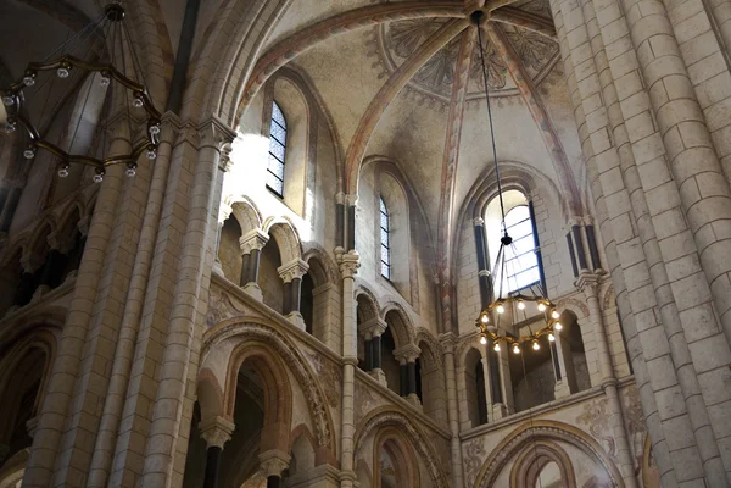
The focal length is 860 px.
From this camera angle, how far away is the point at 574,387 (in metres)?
17.1

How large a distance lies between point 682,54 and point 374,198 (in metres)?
13.2

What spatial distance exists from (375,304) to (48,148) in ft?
32.1

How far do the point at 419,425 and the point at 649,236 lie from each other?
440 inches

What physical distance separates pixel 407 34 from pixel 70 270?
8.72 meters

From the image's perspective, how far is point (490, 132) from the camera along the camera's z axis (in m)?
20.6

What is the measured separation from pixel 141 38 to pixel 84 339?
5792mm

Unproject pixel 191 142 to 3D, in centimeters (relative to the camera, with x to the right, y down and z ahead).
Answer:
(-270, -158, 1330)

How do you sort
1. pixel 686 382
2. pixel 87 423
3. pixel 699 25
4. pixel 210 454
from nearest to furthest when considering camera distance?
pixel 686 382, pixel 699 25, pixel 87 423, pixel 210 454

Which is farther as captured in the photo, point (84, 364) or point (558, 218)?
point (558, 218)

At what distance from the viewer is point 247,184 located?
51.9ft

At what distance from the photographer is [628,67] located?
7.39 m

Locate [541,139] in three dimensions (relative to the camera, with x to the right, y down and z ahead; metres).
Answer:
(4.10, -2.43, 19.95)

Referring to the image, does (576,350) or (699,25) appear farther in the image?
(576,350)

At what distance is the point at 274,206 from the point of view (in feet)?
53.3

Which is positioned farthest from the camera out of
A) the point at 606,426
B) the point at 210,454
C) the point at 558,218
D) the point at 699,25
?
the point at 558,218

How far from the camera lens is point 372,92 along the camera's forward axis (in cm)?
1925

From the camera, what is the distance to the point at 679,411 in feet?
20.2

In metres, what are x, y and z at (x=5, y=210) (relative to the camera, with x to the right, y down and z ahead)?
(-7.26, -0.68, 17.27)

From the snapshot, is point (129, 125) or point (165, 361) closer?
point (165, 361)

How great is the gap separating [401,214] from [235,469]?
23.6 ft

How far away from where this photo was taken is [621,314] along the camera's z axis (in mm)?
7047

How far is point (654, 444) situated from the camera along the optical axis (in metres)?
6.39
